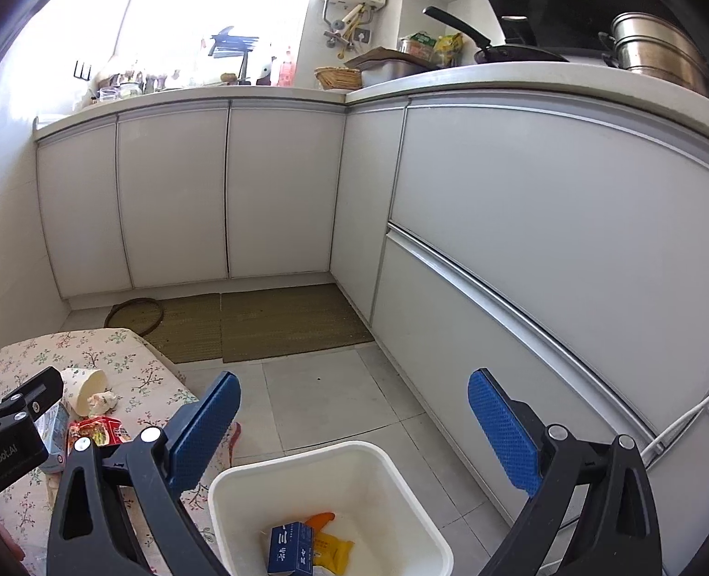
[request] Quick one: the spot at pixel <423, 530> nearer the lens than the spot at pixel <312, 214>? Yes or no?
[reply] yes
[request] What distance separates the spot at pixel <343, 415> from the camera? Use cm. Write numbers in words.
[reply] sixty-five centimetres
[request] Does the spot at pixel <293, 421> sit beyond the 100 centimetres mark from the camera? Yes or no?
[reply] no
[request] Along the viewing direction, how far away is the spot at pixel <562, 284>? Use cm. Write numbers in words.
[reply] thirty centimetres
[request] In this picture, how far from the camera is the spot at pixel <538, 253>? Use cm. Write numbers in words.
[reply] thirty-three centimetres
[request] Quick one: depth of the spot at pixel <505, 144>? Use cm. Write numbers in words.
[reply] thirty-five centimetres
